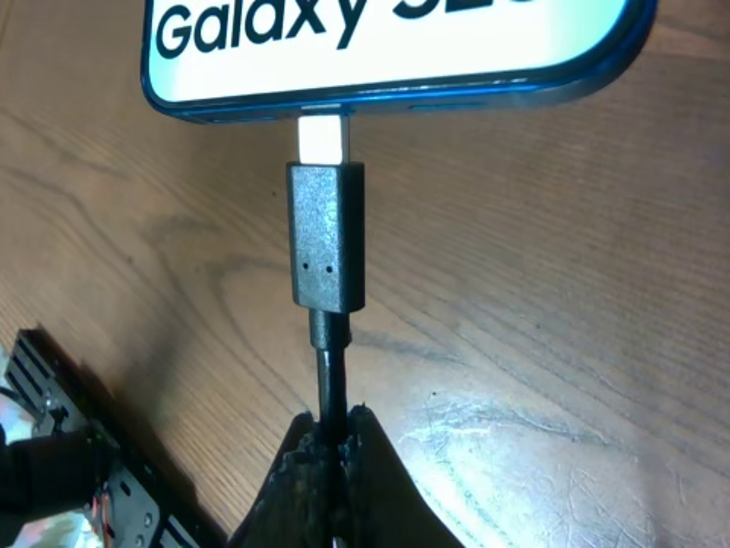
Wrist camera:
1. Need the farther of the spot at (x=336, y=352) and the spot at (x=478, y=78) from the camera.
the spot at (x=336, y=352)
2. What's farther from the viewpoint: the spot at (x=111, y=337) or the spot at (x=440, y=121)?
the spot at (x=111, y=337)
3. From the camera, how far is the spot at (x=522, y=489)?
approximately 10.1 in
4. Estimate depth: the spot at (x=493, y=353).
approximately 10.7 in
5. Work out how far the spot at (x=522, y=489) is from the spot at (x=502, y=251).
approximately 4.8 in
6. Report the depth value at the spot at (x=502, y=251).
approximately 10.8 in
